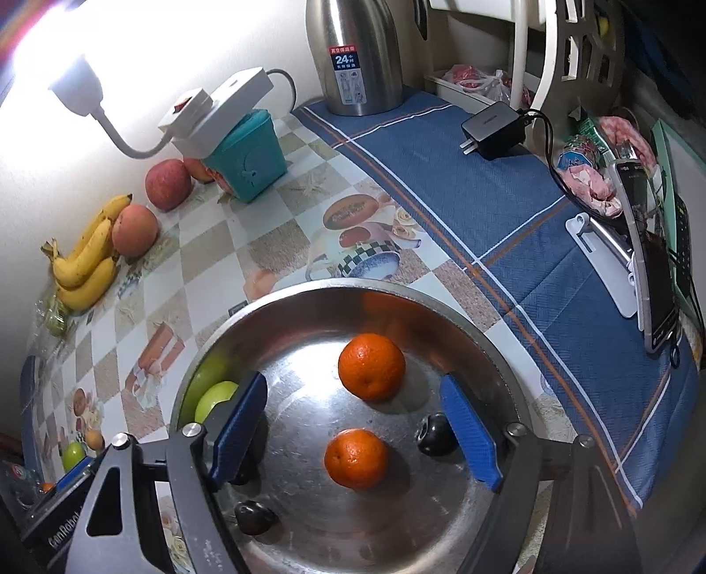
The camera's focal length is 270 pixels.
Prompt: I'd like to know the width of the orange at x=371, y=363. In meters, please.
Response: 0.038

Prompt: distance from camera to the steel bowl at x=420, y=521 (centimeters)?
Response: 12.8

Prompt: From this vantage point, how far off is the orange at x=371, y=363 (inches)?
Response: 5.7

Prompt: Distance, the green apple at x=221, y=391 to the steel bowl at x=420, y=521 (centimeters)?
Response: 15.6

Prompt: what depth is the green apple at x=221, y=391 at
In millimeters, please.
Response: 157

